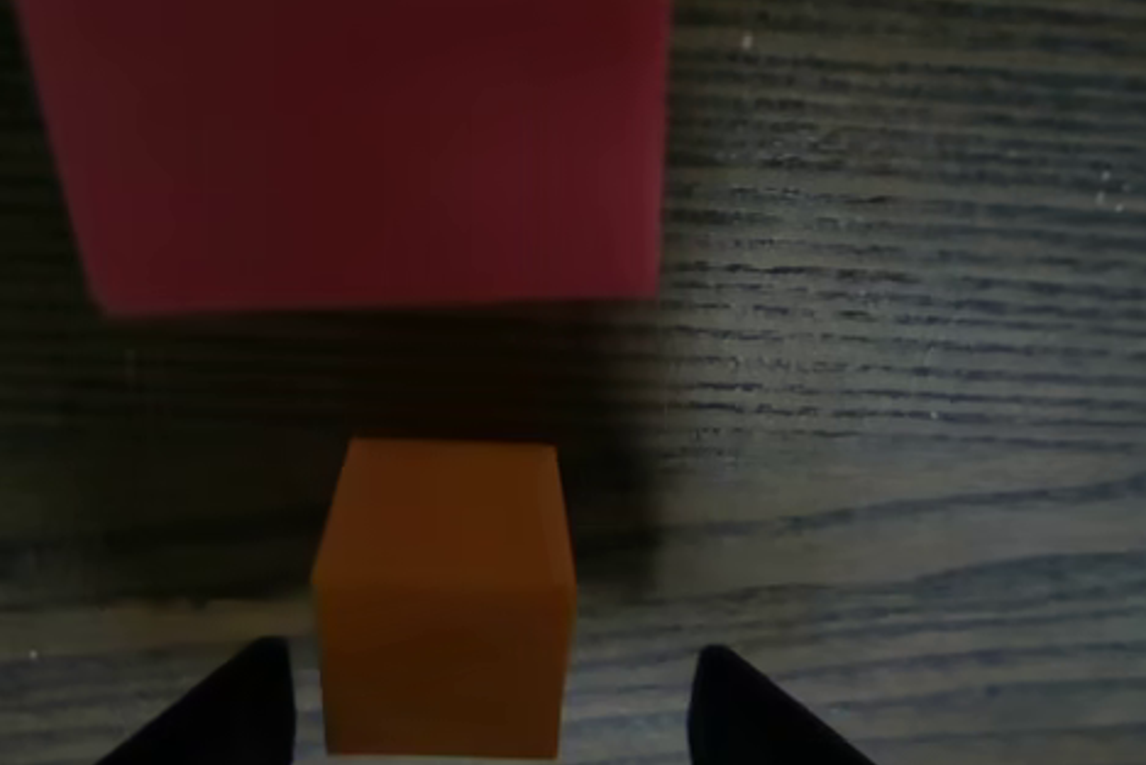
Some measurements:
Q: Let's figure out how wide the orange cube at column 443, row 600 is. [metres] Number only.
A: 0.025
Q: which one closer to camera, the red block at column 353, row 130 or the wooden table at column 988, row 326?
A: red block
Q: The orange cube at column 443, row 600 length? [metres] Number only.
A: 0.035
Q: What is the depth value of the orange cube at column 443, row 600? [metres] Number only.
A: 0.075
